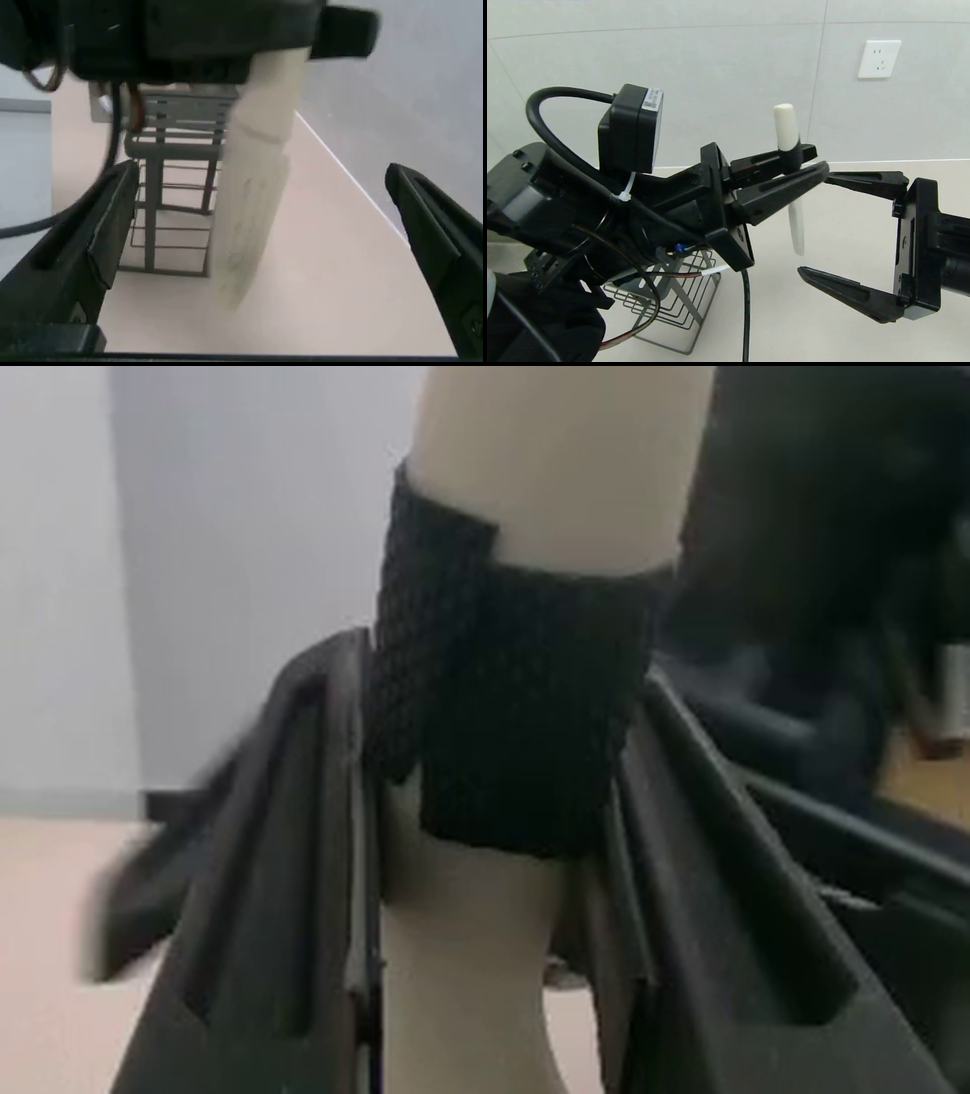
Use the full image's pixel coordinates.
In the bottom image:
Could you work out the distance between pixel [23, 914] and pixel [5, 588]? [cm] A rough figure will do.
Roughly 46 cm in a straight line.

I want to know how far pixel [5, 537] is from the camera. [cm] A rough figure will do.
Depth: 121 cm.

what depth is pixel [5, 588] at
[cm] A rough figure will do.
The camera is 122 cm from pixel [5, 588].

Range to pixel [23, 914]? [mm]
Its depth is about 905 mm.

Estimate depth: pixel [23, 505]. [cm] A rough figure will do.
It's about 125 cm away.

